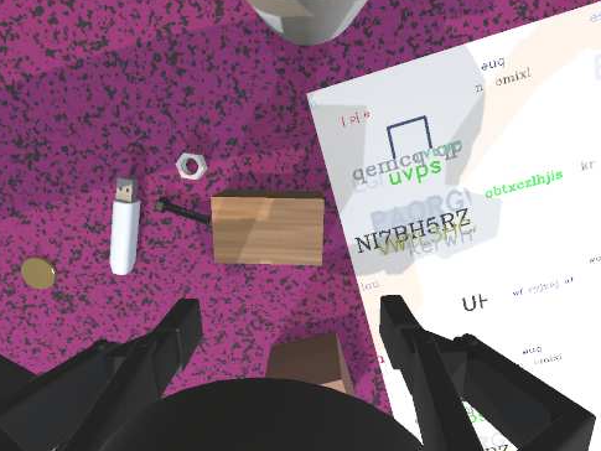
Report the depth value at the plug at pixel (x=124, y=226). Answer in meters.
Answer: 0.169 m
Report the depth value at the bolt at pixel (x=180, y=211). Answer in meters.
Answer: 0.173 m
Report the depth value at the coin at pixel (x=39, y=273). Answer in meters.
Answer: 0.190 m
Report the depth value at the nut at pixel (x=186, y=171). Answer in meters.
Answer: 0.171 m
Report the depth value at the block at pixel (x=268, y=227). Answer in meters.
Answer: 0.153 m
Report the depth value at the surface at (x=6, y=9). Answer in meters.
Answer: 0.157 m
